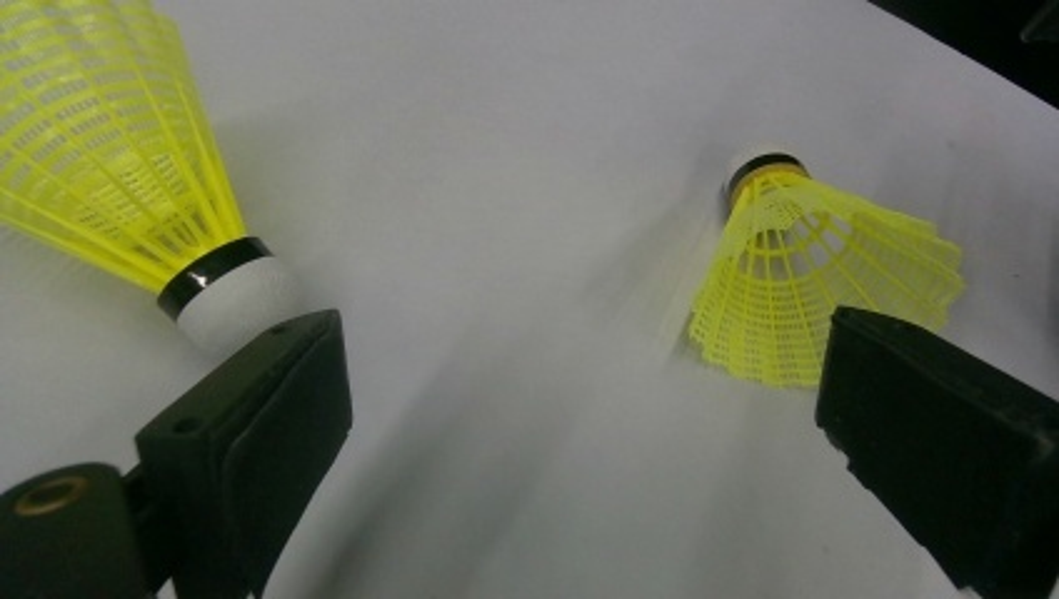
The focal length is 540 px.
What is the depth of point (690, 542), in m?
0.14
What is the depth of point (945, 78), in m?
0.28
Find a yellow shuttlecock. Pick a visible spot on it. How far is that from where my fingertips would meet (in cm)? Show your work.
Where the fingertips would meet: pixel (579, 330), depth ≈ 11.2 cm
Yellow shuttlecock: pixel (817, 250), depth ≈ 17.8 cm
Forward = object depth - fingertip depth = 17.8 - 11.2 = 6.6 cm
Right of the fingertips ≈ 8.5 cm
Down from the fingertips ≈ -2.2 cm
Straight-line distance = sqrt(forward^2 + right^2 + down^2) = sqrt(6.6^2 + 8.5^2 + (-2.2)^2) = 11.0 cm
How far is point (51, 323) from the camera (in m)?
0.13
